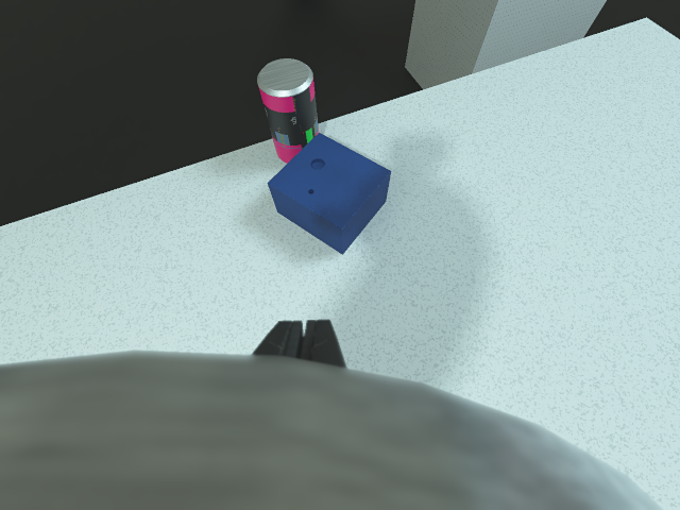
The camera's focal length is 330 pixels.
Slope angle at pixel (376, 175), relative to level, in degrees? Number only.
1
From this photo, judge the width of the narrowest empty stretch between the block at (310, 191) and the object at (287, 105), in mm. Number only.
15
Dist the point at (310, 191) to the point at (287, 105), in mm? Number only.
104
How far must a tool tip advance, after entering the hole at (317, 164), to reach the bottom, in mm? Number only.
6
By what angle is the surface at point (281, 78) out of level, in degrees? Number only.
0
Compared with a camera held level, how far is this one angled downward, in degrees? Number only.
64
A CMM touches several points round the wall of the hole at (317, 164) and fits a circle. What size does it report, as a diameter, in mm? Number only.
18
